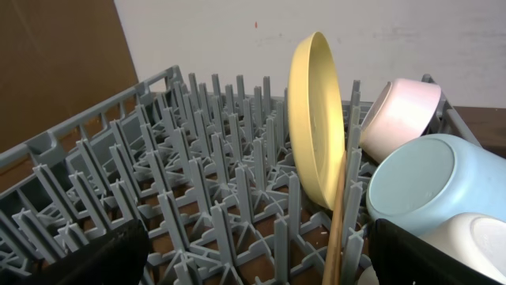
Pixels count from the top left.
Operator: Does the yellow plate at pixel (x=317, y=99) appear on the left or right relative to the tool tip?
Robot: From what I can see, right.
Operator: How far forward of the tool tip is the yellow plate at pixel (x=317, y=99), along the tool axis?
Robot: Roughly 245 mm ahead of the tips.
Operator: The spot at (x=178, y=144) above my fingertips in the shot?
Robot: Yes.
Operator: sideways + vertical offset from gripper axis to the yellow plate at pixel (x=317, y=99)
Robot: Go 79 mm to the right and 22 mm down.
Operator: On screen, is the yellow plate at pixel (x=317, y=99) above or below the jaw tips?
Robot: The yellow plate at pixel (x=317, y=99) appears above the jaw tips in the image.
